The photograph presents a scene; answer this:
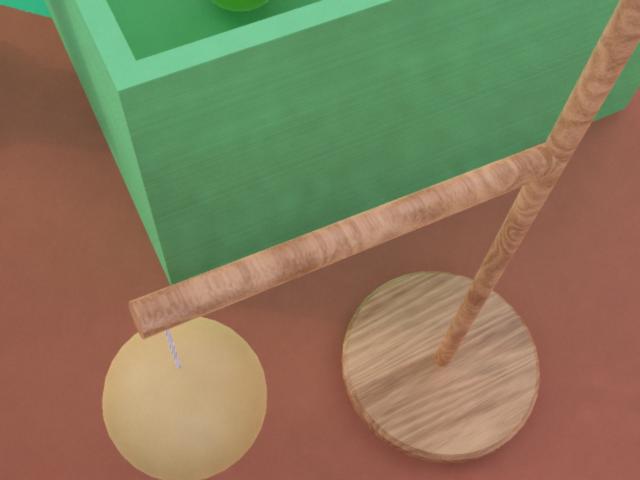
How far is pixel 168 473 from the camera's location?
295 millimetres

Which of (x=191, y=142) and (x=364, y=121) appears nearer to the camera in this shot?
(x=191, y=142)

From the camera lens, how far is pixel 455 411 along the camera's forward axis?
49.7 centimetres

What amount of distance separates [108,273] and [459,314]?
254 mm

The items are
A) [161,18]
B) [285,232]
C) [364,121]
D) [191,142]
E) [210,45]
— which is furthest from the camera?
[161,18]

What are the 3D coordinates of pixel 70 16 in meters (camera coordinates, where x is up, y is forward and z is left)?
(0.130, 0.446, 0.145)

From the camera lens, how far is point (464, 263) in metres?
0.56

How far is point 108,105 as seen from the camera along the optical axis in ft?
1.43

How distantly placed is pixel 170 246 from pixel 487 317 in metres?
0.22

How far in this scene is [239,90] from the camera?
0.39 meters

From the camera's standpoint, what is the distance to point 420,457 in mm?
488

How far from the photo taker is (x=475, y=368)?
51.1cm

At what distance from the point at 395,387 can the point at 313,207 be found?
5.26 inches

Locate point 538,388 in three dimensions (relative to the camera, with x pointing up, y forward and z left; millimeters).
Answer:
(-101, 522, -148)

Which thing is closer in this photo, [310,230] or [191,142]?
[191,142]

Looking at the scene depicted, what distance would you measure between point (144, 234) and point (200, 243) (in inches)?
3.18

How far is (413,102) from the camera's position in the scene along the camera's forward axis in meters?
0.48
